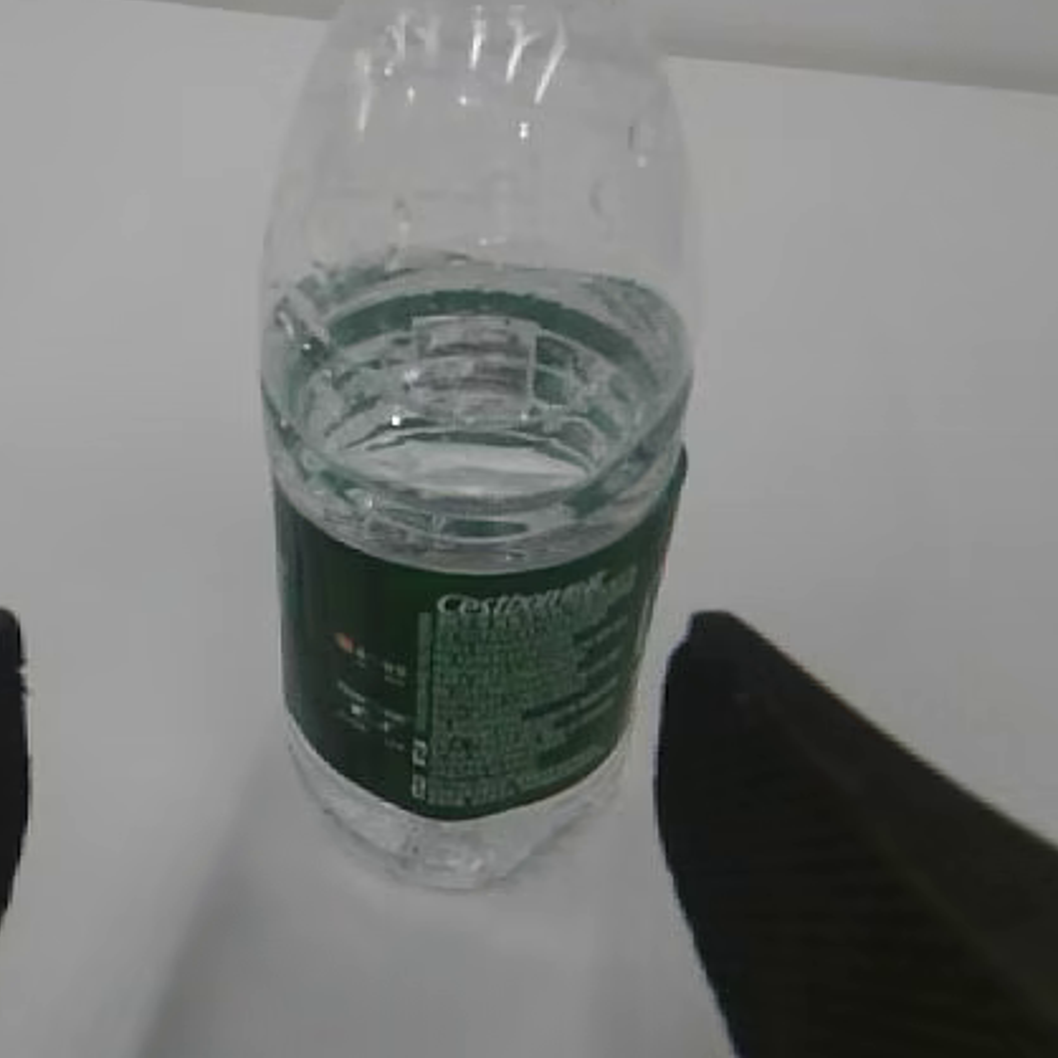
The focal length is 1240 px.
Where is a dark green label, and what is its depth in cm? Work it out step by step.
Position in the image: (459, 692)
Edge pixels: (285, 661), (644, 638)
Size in the image = sqrt((644 - 285)**2 + (661 - 638)**2) = 360 px
Actual size ~ 5.6 cm
Depth = focal length * actual size / size in the image = 1240 * 5.6 / 360 = 19.3 cm
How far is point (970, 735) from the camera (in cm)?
23.7
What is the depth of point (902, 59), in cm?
46.7
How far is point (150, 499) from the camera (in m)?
0.290
